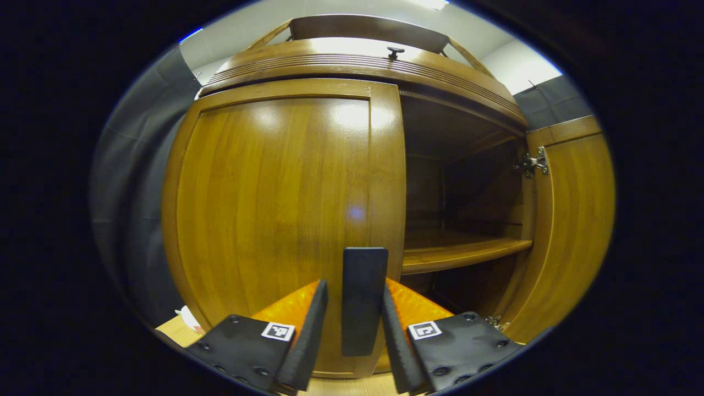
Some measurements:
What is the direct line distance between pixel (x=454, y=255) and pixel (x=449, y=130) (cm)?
Roughly 23.4 centimeters.
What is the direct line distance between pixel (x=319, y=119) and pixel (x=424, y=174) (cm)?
Roughly 43.6 centimeters.
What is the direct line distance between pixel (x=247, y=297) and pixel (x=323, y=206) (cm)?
Roughly 14.2 centimeters.
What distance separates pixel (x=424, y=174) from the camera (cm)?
Roughly 50.1 centimeters.
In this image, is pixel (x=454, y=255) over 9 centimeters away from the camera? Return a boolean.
True
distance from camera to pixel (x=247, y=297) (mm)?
Roughly 135 millimeters.
